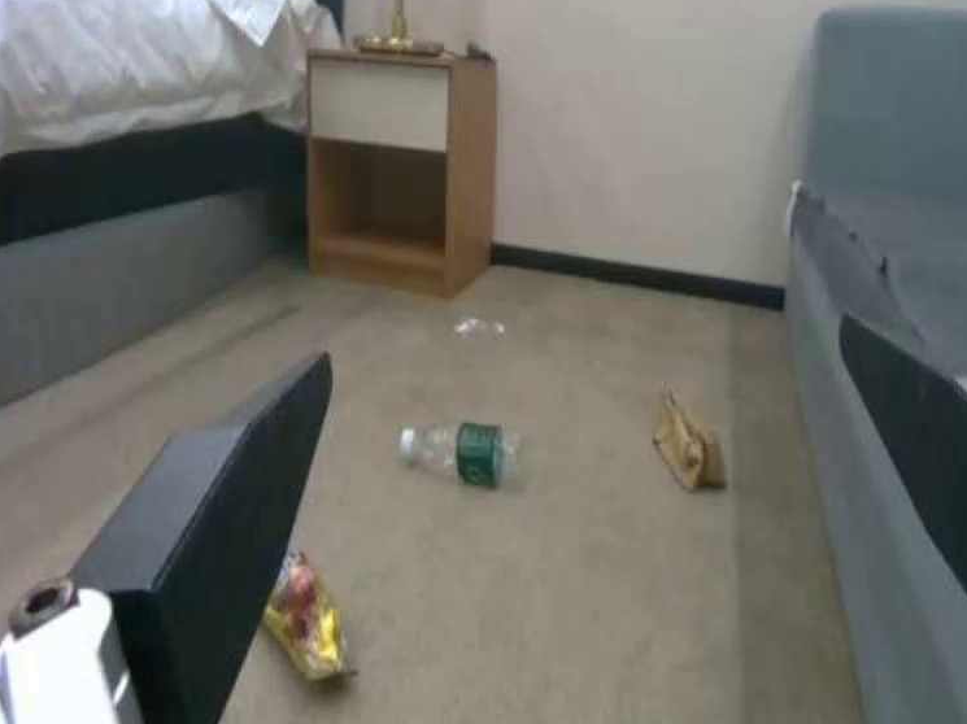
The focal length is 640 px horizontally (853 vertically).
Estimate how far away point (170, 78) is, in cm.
120.0
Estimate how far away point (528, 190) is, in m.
1.833
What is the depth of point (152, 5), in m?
1.167
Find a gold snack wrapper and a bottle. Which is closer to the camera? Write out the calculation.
Gold snack wrapper: at (301, 614), depth ≈ 65.7 cm
Bottle: at (479, 454), depth ≈ 88.8 cm
Comparison: 65.7 < 88.8
Closer: gold snack wrapper
